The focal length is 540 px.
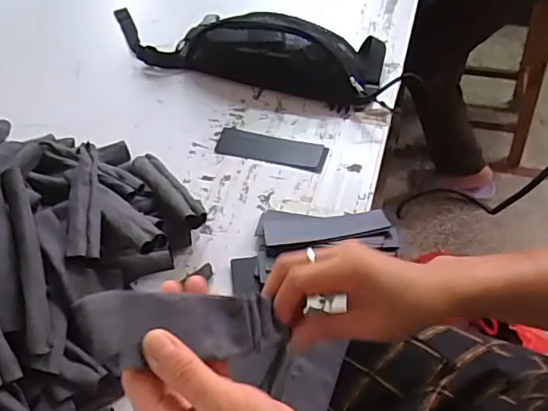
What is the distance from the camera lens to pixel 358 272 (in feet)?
1.211

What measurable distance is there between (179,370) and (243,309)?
78mm

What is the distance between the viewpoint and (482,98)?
1850 mm

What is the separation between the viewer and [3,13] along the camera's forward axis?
1.025m

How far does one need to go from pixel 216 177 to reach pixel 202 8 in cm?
61.3

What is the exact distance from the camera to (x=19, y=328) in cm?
49.0

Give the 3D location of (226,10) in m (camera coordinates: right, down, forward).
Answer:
(-0.107, -0.442, 1.211)

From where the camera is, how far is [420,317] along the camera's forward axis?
1.230ft

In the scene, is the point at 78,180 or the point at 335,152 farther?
the point at 335,152

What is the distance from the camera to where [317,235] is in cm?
64.4

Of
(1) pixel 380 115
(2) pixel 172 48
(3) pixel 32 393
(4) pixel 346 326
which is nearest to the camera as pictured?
(4) pixel 346 326

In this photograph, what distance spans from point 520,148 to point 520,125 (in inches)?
4.07

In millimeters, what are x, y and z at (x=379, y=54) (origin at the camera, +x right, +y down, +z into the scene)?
(166, -239, 848)

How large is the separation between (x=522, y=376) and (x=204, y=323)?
39.3 centimetres

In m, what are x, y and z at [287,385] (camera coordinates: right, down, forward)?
(0.013, 0.171, 0.507)

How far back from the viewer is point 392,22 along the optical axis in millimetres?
914

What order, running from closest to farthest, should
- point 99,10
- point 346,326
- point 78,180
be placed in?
point 346,326
point 78,180
point 99,10

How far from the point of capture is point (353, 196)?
27.47 inches

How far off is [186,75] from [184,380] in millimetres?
659

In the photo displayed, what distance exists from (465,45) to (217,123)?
858mm

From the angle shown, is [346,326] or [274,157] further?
[274,157]

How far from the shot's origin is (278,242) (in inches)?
24.89
